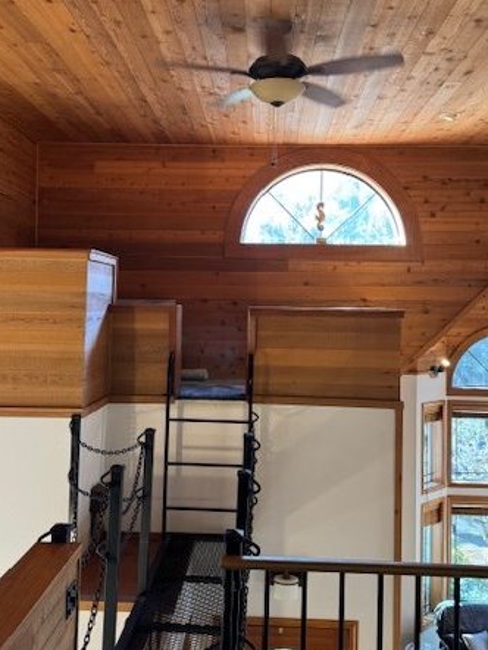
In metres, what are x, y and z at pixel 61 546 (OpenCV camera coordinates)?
(-0.55, 0.66, 1.91)

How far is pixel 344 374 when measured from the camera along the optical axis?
4723mm

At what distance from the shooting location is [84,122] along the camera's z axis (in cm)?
542

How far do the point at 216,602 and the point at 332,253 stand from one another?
347cm

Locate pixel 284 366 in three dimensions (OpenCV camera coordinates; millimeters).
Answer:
(307, 313, 4770)

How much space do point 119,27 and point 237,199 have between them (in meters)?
2.91

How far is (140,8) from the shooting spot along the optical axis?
3.17 metres

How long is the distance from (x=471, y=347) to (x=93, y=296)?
628 cm

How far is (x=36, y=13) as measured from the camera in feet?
10.7

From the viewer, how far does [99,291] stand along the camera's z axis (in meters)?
4.56

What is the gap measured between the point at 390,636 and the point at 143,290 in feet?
12.3

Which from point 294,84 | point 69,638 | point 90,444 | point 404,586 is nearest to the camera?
point 69,638

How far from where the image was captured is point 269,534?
483 centimetres

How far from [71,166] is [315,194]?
8.16 feet

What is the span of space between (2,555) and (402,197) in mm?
4615

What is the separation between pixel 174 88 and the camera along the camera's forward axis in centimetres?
446

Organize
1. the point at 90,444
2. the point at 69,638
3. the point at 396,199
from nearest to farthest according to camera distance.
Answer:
the point at 69,638
the point at 90,444
the point at 396,199

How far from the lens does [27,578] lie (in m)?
1.67

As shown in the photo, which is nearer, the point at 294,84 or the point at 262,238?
the point at 294,84

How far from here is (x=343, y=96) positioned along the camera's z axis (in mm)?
4542

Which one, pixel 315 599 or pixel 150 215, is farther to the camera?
pixel 150 215

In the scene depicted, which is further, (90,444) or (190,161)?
(190,161)

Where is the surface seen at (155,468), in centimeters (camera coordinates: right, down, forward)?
(-70, 112, 500)
